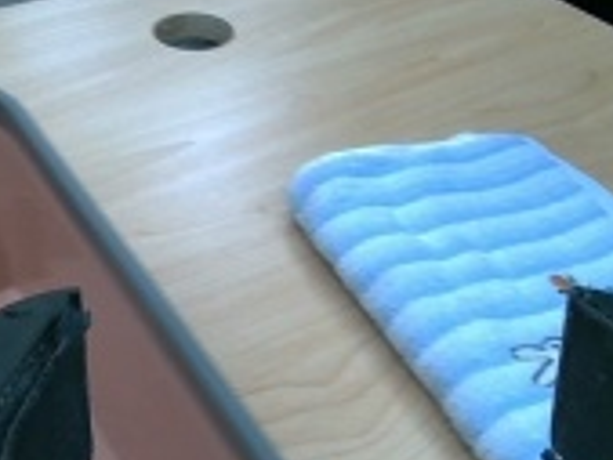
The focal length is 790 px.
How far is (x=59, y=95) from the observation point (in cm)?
41.8

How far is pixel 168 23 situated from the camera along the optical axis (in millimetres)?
492

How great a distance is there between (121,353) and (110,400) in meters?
0.030

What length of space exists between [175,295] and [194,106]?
0.142m

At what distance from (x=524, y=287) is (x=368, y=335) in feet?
0.206

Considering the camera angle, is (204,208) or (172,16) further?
(172,16)

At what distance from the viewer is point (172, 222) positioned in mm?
347

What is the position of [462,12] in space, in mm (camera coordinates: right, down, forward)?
(101, -142, 540)

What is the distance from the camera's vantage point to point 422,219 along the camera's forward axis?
1.103 ft

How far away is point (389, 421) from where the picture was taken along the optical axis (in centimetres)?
27.7

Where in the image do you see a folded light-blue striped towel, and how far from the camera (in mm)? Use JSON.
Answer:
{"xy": [502, 266], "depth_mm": 320}

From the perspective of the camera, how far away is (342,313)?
31.5 centimetres

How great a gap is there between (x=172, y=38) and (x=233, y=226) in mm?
181

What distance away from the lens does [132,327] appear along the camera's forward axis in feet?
0.670

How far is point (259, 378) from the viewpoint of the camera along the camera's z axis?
0.285m

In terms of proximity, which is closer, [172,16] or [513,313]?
[513,313]

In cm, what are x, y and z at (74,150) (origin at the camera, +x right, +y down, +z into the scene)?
(-11.4, -3.9, 38.1)

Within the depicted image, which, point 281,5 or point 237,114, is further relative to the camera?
point 281,5
